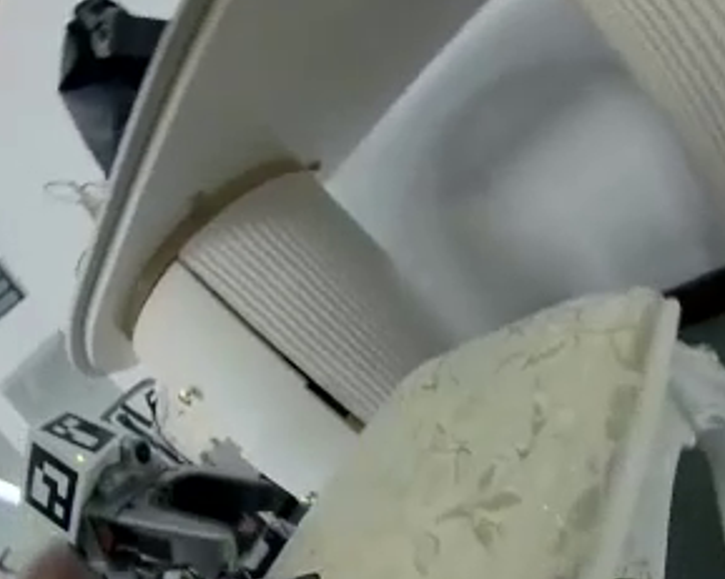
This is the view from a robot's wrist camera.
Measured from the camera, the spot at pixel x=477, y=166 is 760 millimetres away.
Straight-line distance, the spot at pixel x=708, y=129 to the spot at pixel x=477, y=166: 550 millimetres.
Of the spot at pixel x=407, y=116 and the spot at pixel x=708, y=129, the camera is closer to the spot at pixel x=708, y=129.
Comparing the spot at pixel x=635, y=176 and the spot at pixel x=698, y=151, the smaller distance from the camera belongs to the spot at pixel x=698, y=151.
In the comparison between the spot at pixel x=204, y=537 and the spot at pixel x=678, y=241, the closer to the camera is the spot at pixel x=204, y=537.
